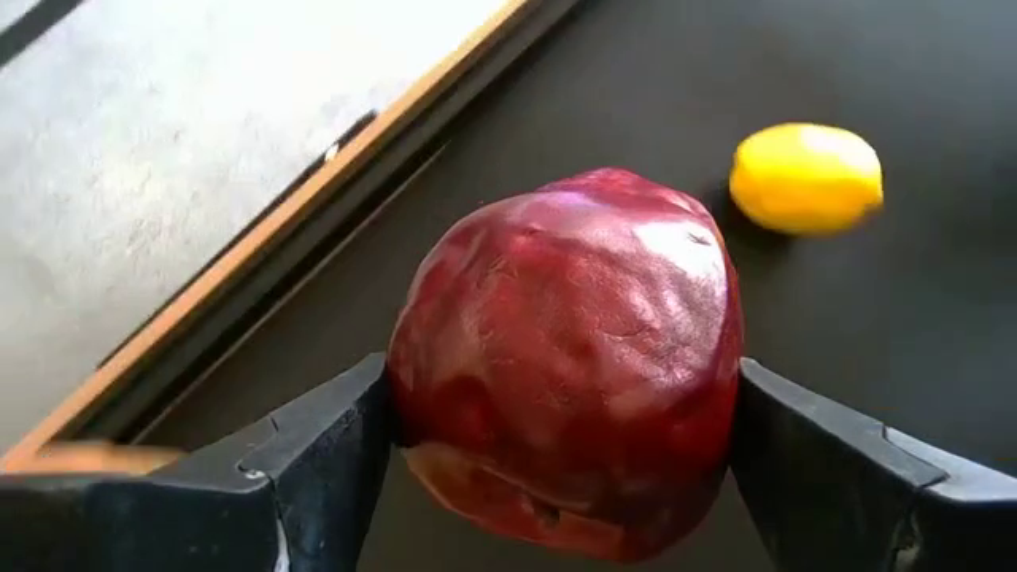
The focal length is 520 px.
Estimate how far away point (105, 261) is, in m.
1.158
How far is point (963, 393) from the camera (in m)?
0.261
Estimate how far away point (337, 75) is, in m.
1.245
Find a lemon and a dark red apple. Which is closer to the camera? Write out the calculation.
Lemon: pixel (806, 173), depth ~ 23.6 cm
Dark red apple: pixel (566, 348), depth ~ 8.2 cm
Compare the depths: 8.2 < 23.6
Closer: dark red apple
